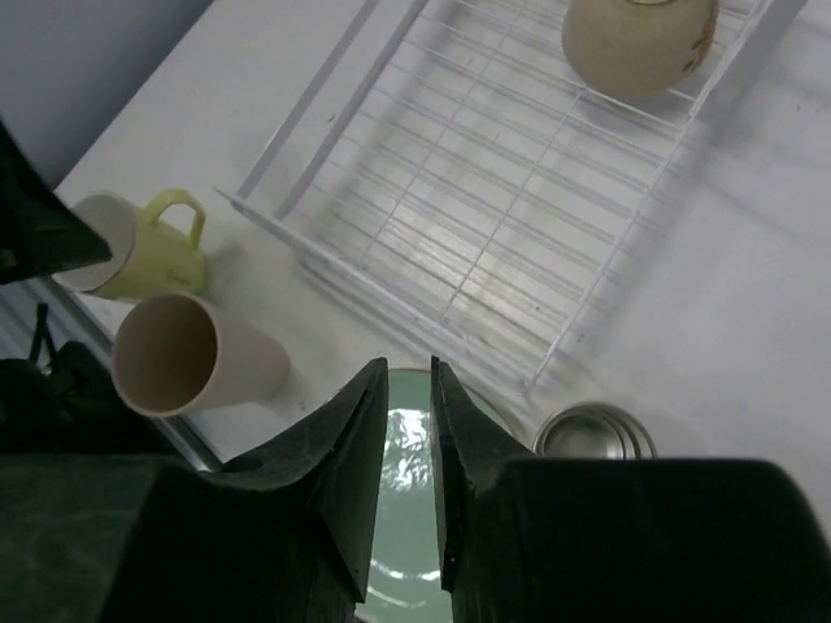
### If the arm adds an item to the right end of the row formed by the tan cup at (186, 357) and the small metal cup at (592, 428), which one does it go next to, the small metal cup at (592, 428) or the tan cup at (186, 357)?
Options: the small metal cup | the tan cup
the small metal cup

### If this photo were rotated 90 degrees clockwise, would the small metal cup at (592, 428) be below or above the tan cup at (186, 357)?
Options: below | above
below

